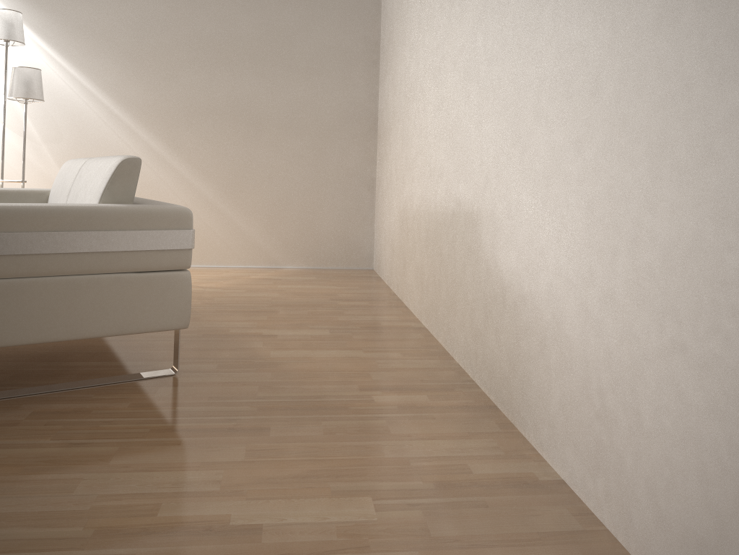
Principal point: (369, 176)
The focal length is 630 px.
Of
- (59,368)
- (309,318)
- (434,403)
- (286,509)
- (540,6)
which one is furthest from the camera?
(309,318)

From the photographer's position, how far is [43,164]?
177 inches

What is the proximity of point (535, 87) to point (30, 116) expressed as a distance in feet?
13.1

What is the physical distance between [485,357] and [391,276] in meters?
1.91

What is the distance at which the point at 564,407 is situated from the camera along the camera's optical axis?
4.84 ft

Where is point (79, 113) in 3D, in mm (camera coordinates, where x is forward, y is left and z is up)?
(4534, 2079, 447)

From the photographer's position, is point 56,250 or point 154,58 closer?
point 56,250

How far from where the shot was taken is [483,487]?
1.42 m

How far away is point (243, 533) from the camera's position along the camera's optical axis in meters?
1.21

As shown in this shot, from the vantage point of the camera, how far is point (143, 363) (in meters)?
2.25

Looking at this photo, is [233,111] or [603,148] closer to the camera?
[603,148]

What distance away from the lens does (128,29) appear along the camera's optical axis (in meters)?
4.58

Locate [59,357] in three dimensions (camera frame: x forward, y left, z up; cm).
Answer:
(230, 113, -66)

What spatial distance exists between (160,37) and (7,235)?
3.13 m

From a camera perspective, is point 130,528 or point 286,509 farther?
point 286,509

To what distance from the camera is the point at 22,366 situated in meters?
2.18

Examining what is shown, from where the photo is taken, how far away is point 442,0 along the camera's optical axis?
284 cm

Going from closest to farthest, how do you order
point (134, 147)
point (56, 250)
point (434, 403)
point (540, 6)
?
1. point (540, 6)
2. point (56, 250)
3. point (434, 403)
4. point (134, 147)

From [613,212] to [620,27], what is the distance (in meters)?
0.37

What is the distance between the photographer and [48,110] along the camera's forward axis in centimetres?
451

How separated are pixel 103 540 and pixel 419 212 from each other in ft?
7.20

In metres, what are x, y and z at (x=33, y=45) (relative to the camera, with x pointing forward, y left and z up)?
(4.50, 2.39, 0.93)

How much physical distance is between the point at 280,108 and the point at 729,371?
13.3 feet
